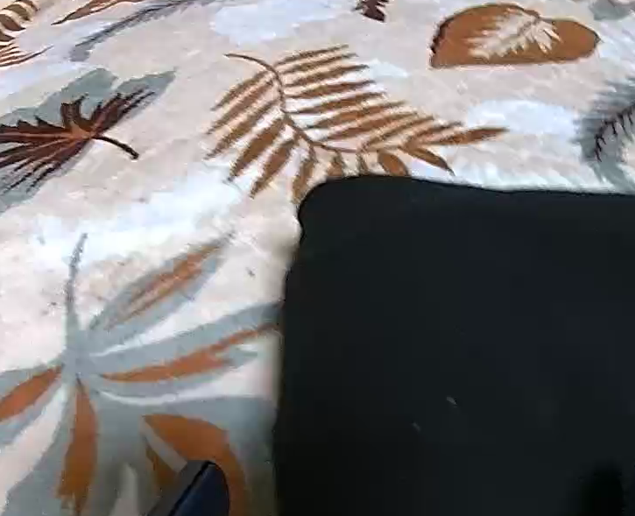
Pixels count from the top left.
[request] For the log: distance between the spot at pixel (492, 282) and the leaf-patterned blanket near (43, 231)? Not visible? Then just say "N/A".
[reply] ~20.8 cm
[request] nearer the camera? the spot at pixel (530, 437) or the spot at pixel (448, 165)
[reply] the spot at pixel (530, 437)
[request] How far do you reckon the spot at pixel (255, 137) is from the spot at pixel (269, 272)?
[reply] ~9.6 cm
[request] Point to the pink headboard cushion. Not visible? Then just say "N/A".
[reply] N/A
